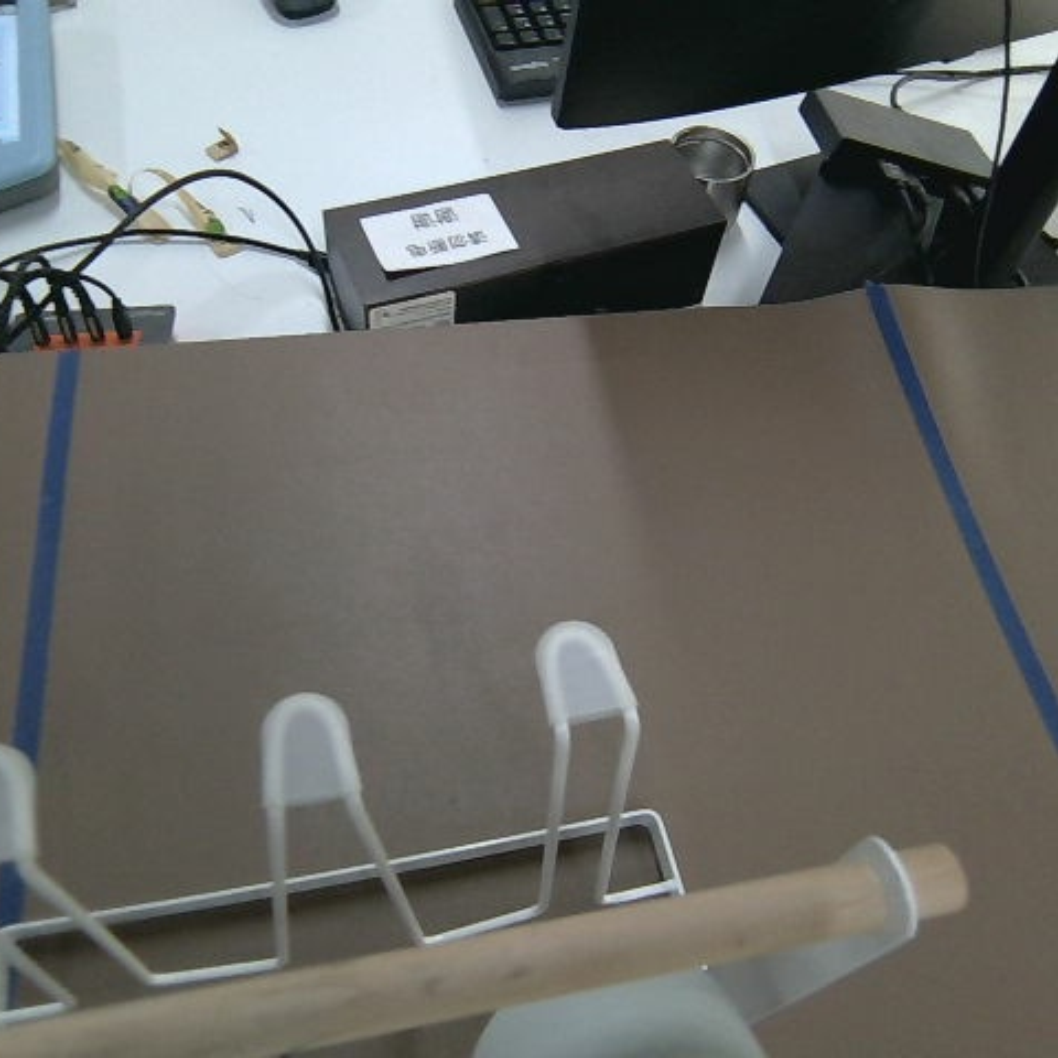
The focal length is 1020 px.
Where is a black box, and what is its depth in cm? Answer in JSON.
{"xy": [616, 230], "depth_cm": 59.6}
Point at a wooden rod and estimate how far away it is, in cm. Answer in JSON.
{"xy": [287, 1012], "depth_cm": 17.7}
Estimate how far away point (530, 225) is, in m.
0.594
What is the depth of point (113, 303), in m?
0.567
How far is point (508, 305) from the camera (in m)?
0.592
